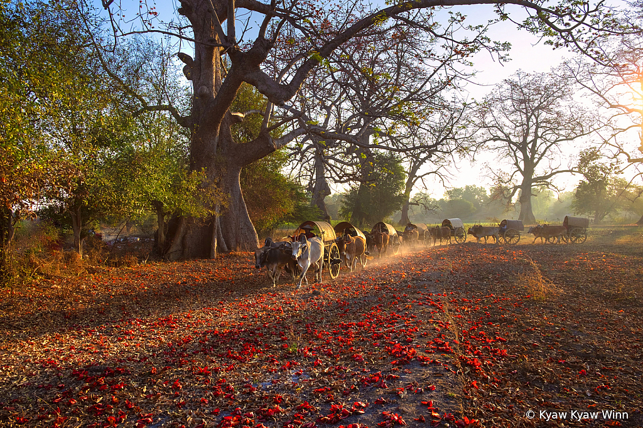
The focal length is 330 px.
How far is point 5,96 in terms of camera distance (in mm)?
6836

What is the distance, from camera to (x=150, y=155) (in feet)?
41.5

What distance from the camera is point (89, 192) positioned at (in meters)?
10.6

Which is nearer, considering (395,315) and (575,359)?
(575,359)

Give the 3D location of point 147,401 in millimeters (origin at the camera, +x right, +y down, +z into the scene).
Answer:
(-2091, 2265, 4031)

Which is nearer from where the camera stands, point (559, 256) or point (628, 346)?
point (628, 346)

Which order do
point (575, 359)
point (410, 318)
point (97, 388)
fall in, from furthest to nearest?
point (410, 318) → point (575, 359) → point (97, 388)

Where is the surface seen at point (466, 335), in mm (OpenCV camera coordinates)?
(2579, 2155, 5938)

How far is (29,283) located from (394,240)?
51.1 feet

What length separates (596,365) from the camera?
489 centimetres

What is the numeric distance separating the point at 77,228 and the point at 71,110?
16.5 feet

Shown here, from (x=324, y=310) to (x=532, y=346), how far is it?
4.16 m

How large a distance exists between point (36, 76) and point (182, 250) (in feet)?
31.9

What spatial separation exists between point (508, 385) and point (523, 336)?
6.40 feet

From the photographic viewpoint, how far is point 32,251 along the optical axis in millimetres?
10477

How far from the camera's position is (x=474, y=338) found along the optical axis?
19.0 feet

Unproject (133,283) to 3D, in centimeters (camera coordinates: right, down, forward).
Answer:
(-590, 218, 1051)

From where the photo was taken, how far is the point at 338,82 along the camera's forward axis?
1070 centimetres

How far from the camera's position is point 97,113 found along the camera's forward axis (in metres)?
9.96

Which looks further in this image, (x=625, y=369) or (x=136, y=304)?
(x=136, y=304)

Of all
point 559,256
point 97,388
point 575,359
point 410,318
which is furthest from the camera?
point 559,256

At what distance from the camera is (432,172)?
90.7 ft

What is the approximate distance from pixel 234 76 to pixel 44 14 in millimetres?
5296
